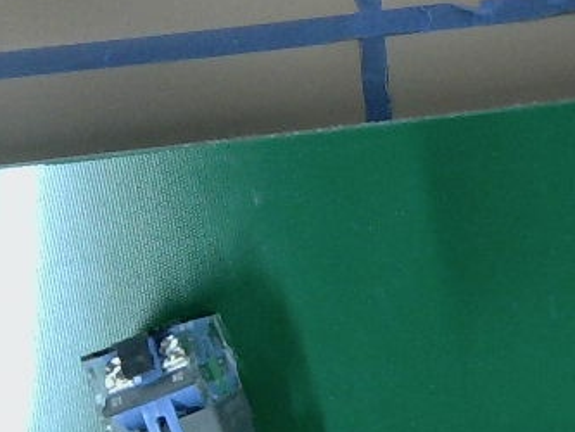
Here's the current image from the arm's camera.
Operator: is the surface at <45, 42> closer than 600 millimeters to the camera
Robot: yes
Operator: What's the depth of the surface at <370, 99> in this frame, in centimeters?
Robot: About 30.5 centimeters.
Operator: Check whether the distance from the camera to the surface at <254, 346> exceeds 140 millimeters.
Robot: yes
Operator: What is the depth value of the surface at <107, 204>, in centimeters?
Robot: About 24.5 centimeters from the camera.
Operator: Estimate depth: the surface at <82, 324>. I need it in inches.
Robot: Somewhere near 9.8 inches.
